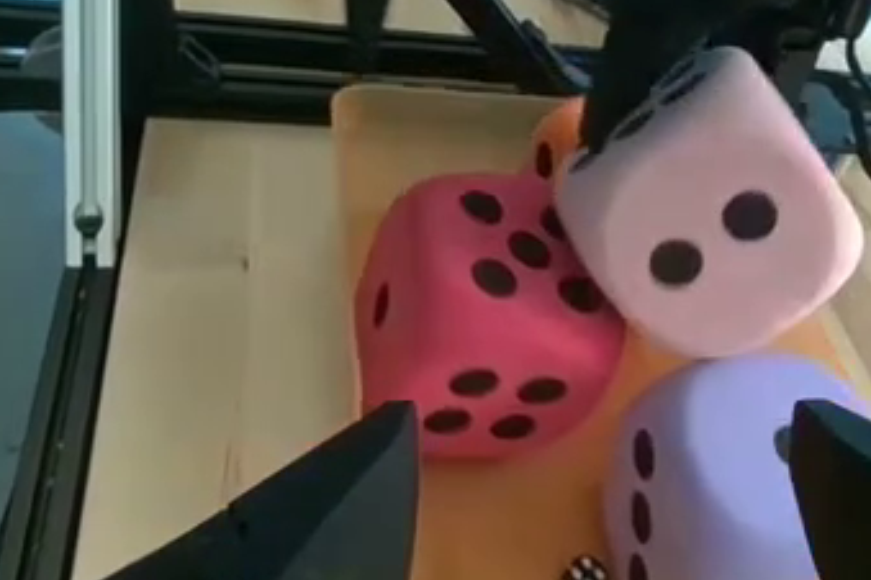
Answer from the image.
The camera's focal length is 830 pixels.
Estimate the light pink die seen at <707, 211>'s real width, not how big it looks in the image. Round it.
Answer:
I'd estimate 0.08 meters.
Depth comparison between the magenta die seen at <479, 322> and the tray seen at <497, 558>: which is farther?
Answer:
The tray is further.
How far does the camera sit from the light pink die seen at <707, 211>? Round it.
Answer:
Maybe 0.25 meters.
